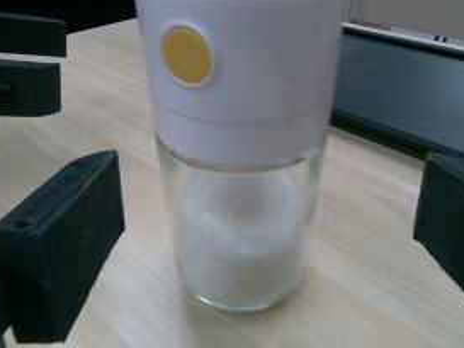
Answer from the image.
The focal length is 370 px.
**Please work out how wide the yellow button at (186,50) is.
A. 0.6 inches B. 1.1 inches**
A

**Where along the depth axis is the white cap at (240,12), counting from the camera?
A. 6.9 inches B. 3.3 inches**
B

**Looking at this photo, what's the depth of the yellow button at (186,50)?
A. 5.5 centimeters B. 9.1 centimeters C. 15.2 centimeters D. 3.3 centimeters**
B

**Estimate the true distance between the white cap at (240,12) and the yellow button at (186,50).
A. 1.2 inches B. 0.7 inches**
B

